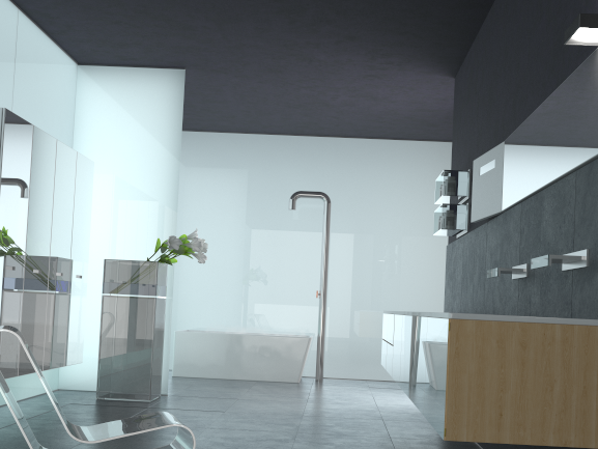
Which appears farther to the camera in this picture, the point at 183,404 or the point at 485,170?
the point at 183,404

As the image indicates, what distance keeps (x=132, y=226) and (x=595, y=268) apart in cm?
711

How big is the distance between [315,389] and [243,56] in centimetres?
457

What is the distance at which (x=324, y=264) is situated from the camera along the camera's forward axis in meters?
13.6

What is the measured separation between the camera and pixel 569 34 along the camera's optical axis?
172 inches

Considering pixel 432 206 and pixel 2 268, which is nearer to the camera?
pixel 2 268

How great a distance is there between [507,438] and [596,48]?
202 cm

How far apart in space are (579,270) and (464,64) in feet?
18.1

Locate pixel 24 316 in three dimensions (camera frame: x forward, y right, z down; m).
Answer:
(8.10, -2.42, 0.81)

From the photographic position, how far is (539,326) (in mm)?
3988

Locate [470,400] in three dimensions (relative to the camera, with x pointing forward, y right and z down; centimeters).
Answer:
(397, 75, 77)

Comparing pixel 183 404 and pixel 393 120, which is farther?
pixel 393 120

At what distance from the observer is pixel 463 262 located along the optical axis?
351 inches

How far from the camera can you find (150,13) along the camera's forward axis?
8.83 metres

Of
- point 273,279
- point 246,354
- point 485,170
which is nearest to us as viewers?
point 485,170

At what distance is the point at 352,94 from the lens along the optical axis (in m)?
11.7

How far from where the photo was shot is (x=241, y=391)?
1135 centimetres

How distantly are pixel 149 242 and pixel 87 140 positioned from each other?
1.39 meters

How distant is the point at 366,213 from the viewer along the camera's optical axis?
14374 mm

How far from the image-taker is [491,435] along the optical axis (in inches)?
156

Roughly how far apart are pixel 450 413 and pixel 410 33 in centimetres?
574

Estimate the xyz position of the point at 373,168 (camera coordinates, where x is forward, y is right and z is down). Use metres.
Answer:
(14.43, 1.17, -0.87)

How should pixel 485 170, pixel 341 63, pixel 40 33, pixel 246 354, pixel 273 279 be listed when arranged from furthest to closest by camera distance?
1. pixel 273 279
2. pixel 246 354
3. pixel 341 63
4. pixel 40 33
5. pixel 485 170
